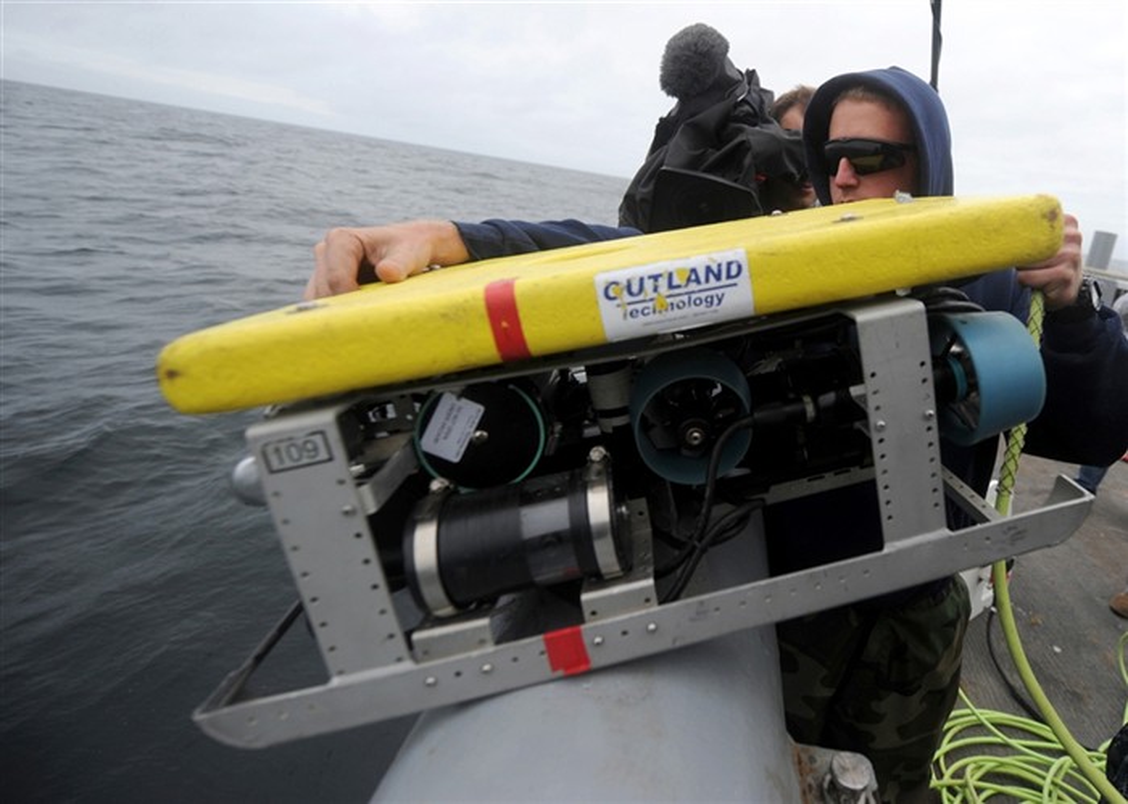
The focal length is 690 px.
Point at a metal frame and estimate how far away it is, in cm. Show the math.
Location: (621, 603)
Edges: (195, 712), (1078, 487)
Apparent span = √((1078 - 195)² + (712 - 487)²) = 911 px
Actual span ≈ 67.8 cm
Distance = focal length × actual span / apparent span = 690 × 67.8 / 911 = 51.4 cm
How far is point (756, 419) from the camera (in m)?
0.574
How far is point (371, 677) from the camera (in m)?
0.504
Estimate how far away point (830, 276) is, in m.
0.482
